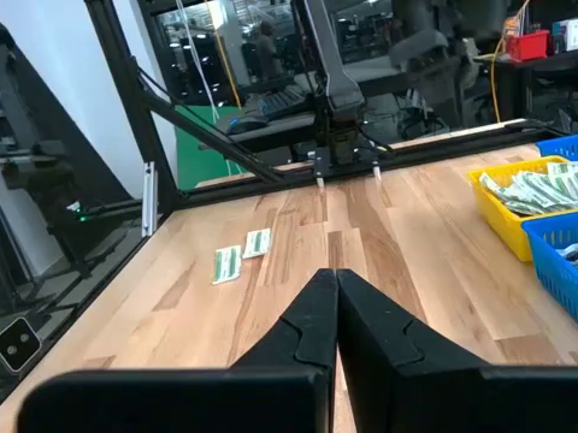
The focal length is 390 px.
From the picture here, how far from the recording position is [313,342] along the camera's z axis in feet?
0.212

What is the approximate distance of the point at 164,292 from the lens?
500 millimetres

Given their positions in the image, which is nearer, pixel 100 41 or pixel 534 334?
pixel 534 334

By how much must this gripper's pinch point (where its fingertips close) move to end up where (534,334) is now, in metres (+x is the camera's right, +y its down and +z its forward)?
(0.179, 0.075, 0.189)

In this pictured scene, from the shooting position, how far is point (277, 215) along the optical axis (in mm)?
648

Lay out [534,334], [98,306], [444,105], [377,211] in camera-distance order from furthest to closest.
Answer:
[377,211]
[98,306]
[444,105]
[534,334]

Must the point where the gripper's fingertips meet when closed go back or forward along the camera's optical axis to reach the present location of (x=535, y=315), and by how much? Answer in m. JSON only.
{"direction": "forward", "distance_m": 0.207}

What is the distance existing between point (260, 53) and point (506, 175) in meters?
3.710

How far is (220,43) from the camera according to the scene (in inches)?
146.70

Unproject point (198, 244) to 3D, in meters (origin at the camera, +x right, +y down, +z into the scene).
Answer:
(-0.141, 0.044, 0.613)

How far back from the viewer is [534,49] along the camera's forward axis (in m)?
2.125

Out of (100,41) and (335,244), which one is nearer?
(335,244)

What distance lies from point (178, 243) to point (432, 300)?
417mm

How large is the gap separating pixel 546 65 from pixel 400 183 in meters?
2.150

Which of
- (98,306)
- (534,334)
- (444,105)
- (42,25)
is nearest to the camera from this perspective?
(534,334)

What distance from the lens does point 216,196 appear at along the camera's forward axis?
2.578ft

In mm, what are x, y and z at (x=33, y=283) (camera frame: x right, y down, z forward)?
(-1767, 463, 2731)

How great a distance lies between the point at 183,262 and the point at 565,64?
318.6 cm

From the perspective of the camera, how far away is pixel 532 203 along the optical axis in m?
0.385

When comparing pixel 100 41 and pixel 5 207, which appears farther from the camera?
pixel 5 207

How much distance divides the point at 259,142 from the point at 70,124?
8.776ft

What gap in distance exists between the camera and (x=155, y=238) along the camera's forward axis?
68.4cm

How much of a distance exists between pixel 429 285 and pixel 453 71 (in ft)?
0.776

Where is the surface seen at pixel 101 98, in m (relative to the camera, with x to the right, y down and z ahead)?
(-1.526, -0.967, 3.215)

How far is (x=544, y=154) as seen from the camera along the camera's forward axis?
0.516m

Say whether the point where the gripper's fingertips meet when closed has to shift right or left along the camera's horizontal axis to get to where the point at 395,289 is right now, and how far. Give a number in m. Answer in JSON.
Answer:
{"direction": "right", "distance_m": 0.095}

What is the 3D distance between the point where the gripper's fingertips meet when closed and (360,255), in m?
0.372
